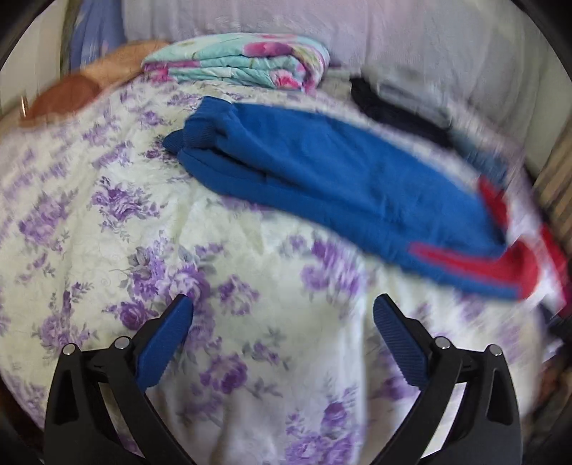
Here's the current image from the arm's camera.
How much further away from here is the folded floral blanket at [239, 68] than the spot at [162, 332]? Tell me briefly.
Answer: 29.6 cm behind.
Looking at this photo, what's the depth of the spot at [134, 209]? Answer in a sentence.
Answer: The spot at [134, 209] sits about 11.9 cm away.
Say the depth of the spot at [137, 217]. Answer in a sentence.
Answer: The depth is 11.5 cm.
